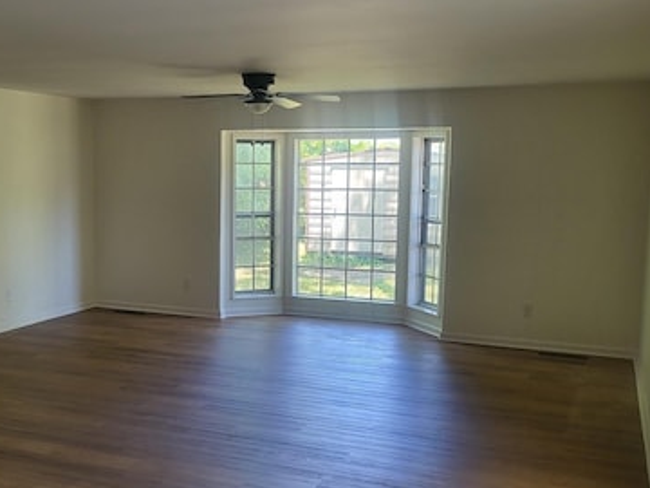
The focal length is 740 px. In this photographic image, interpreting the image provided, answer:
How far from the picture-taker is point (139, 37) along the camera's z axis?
13.2 ft

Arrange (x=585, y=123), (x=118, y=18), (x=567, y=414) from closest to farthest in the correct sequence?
(x=118, y=18) → (x=567, y=414) → (x=585, y=123)

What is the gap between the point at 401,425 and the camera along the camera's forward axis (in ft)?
16.0

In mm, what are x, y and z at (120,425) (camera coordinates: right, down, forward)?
(-1339, 1187, 4663)

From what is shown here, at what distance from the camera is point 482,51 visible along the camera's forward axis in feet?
15.7

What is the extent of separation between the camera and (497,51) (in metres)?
4.79

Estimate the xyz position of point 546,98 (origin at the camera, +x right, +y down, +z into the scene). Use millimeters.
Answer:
(1966, -1307, 6949)

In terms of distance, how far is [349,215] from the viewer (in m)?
8.21

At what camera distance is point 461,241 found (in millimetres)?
7283

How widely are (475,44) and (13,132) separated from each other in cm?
484

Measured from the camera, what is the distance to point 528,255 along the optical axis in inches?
280

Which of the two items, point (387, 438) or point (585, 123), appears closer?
point (387, 438)

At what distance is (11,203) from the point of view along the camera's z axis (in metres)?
7.17

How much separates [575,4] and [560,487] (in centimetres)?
242

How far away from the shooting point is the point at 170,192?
821cm

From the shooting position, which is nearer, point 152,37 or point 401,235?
point 152,37

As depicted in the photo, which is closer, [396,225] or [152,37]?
[152,37]

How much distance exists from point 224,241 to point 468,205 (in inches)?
105

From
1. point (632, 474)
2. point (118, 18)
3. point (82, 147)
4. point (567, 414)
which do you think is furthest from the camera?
point (82, 147)

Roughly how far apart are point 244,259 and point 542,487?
16.4ft

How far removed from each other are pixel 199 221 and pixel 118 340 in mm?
1791

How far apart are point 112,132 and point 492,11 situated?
579 centimetres

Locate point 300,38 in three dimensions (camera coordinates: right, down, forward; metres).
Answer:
(-0.15, -1.15, 4.18)
